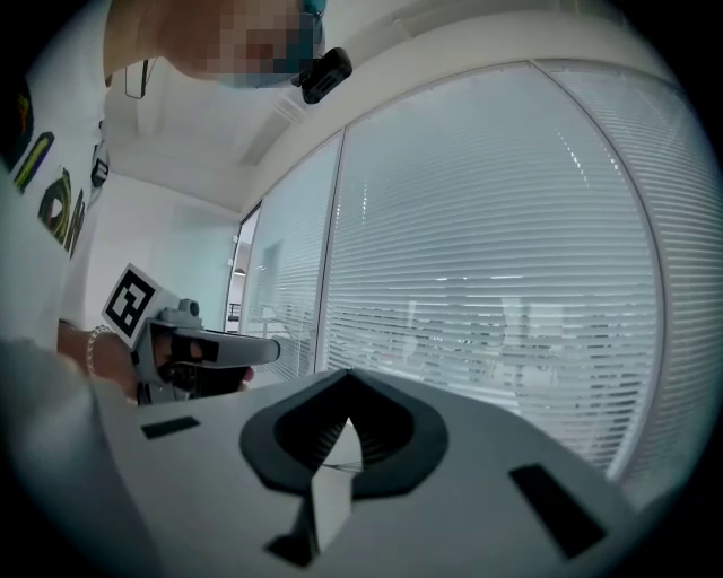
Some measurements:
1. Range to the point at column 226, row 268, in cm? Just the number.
205.3
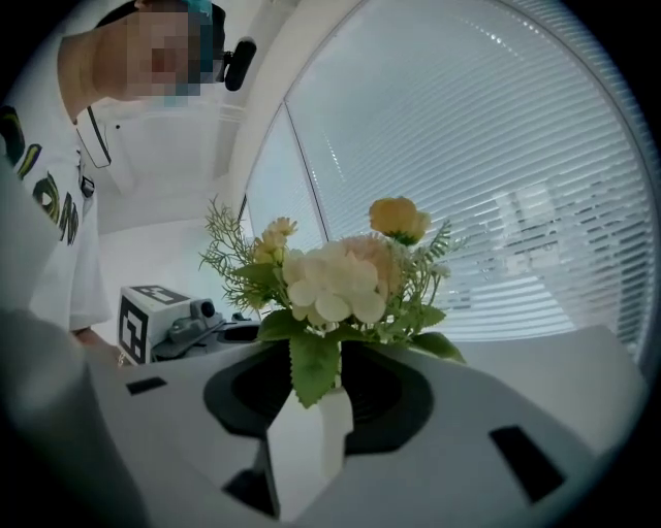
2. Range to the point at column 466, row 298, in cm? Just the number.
35.2
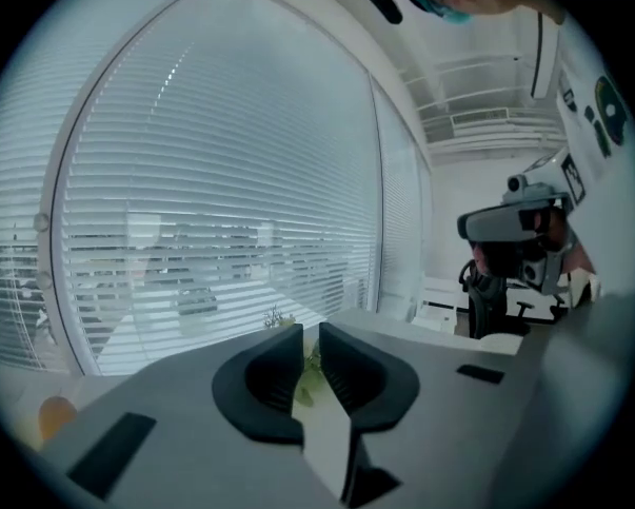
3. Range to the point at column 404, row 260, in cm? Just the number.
114.3
